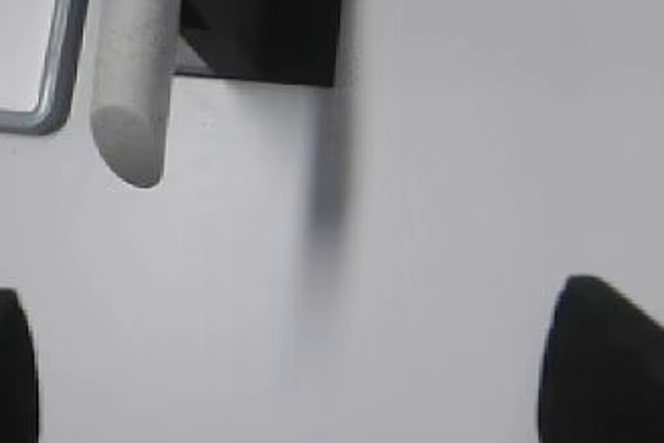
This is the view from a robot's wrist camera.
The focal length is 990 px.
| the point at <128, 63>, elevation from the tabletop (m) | 0.146 |
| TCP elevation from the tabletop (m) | 0.269 |
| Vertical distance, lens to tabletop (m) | 0.391 |
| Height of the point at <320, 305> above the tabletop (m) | 0.000 |
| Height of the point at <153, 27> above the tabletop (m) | 0.141 |
